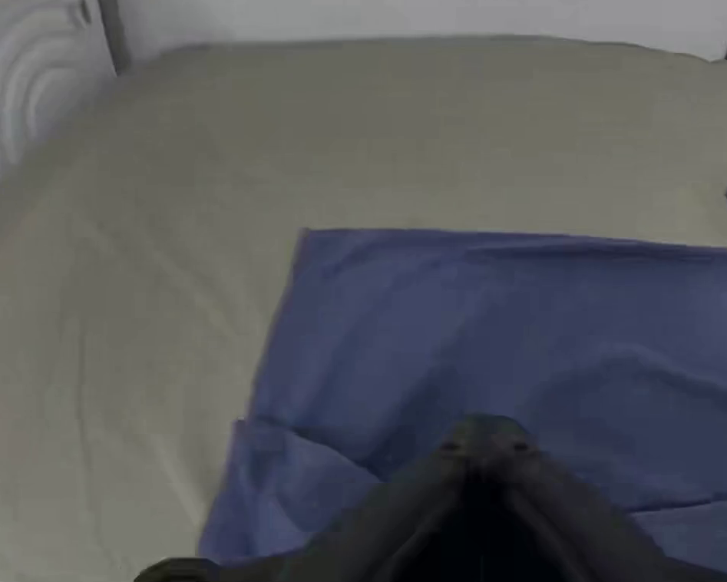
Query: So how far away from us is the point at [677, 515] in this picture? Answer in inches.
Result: approximately 7 inches
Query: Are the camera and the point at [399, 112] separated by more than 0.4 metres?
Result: yes
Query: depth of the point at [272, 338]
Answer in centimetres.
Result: approximately 33 centimetres
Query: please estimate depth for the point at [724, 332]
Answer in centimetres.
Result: approximately 24 centimetres
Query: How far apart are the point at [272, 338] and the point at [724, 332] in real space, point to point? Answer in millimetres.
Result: approximately 338 millimetres
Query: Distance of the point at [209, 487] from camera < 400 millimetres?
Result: yes
